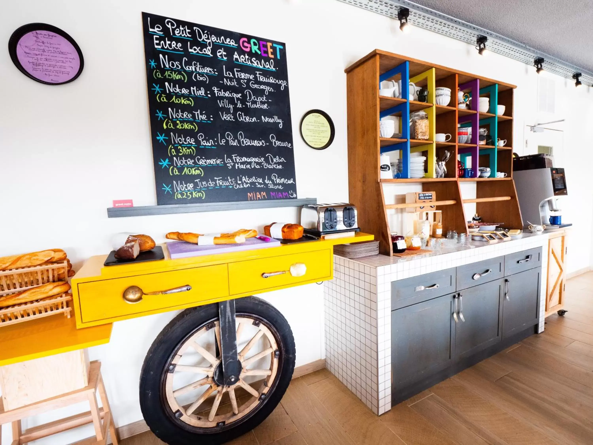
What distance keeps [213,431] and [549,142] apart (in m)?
4.55

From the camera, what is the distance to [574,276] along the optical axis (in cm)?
413

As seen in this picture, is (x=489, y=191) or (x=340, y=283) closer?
(x=340, y=283)

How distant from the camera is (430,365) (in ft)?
6.34

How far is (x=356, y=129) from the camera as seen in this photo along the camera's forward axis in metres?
2.09

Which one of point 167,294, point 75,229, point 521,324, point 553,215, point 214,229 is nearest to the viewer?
point 167,294

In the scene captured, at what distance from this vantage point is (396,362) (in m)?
1.79

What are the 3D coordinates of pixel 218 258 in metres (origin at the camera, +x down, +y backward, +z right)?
(0.16, -1.34, -0.35)

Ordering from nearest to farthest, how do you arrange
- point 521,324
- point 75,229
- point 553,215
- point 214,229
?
point 75,229 < point 214,229 < point 521,324 < point 553,215

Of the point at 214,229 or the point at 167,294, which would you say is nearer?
the point at 167,294

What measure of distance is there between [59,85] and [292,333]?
6.00 feet

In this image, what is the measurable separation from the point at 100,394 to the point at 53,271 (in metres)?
0.71

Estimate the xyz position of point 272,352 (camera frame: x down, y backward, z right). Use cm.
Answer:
(77, -176, -14)

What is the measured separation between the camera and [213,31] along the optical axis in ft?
5.60

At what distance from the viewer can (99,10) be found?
1.46 meters

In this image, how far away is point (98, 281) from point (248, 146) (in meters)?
1.08

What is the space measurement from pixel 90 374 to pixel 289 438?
1074mm

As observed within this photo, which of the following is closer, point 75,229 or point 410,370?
point 75,229

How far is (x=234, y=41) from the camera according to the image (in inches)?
69.5

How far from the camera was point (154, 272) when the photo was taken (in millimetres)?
1222

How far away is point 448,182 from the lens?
7.89 ft

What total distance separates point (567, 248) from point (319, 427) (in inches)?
162

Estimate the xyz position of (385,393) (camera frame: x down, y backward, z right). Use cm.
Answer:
(101, -176, 52)
